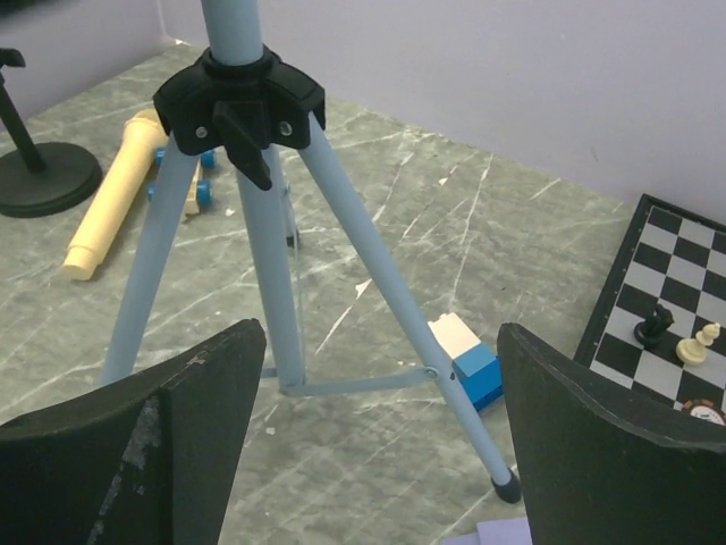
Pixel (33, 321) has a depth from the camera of 0.45 meters.
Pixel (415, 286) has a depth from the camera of 0.49 meters.
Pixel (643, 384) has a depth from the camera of 0.40 meters.
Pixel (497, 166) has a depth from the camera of 0.62 meters.
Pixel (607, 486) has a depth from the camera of 0.07 meters.
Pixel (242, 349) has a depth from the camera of 0.13 meters.
